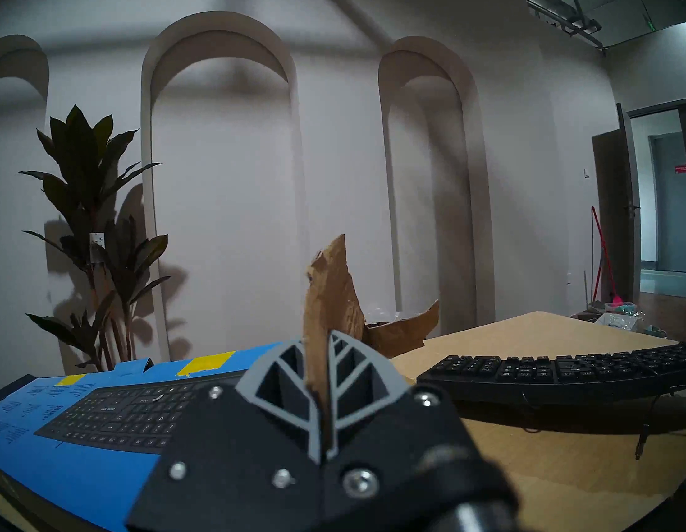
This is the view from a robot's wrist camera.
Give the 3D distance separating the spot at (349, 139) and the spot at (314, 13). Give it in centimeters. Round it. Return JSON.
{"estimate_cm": 77}
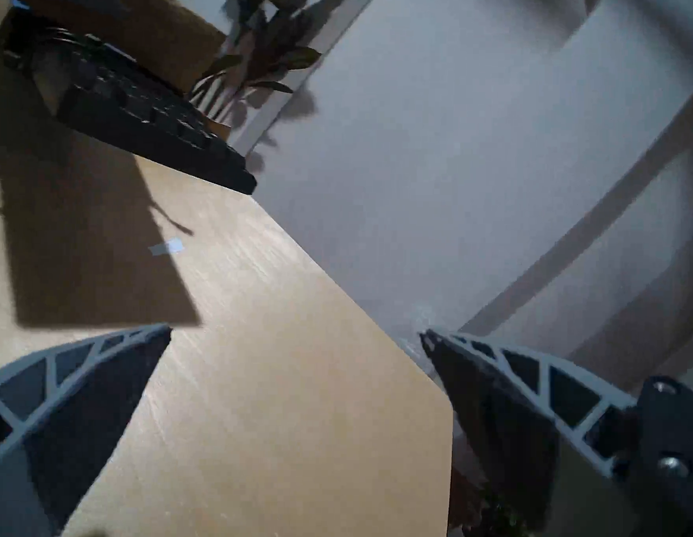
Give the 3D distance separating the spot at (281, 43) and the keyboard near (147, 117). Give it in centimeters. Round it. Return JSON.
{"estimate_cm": 156}
